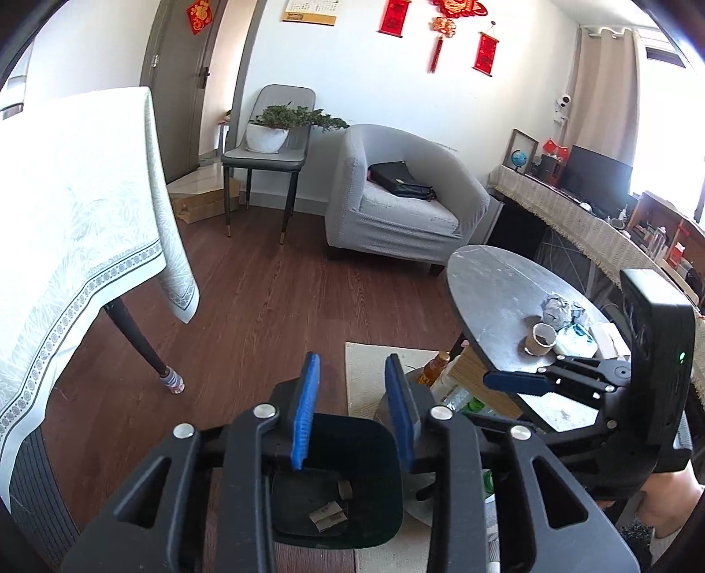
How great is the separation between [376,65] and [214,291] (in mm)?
1508

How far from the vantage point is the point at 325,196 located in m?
1.677

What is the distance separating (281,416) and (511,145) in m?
2.053

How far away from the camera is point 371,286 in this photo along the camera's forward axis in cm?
122.6

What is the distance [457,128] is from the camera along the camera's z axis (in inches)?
55.24

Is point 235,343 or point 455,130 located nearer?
point 235,343

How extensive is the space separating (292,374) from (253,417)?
74.1 centimetres

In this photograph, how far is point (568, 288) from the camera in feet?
1.559

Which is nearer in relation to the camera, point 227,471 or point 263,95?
point 227,471

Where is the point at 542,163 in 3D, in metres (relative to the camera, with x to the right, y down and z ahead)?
(1.360, -0.908, 1.397)

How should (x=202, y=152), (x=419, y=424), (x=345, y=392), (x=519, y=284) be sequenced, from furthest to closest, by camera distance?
(x=202, y=152)
(x=345, y=392)
(x=519, y=284)
(x=419, y=424)

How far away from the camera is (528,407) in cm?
19.8

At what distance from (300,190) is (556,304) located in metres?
1.622

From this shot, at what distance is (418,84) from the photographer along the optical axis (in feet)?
4.060

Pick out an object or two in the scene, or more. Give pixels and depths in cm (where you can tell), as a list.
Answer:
- bin (375, 520): 36.7 cm
- cardboard roll (541, 338)
- white wrapper (575, 340): 26.5 cm
- round counter (494, 282): 38.0 cm

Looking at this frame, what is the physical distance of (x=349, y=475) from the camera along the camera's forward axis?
0.526 metres

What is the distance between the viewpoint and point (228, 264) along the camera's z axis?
1126 mm

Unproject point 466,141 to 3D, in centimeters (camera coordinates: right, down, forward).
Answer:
(76.0, -98.5, 145.3)
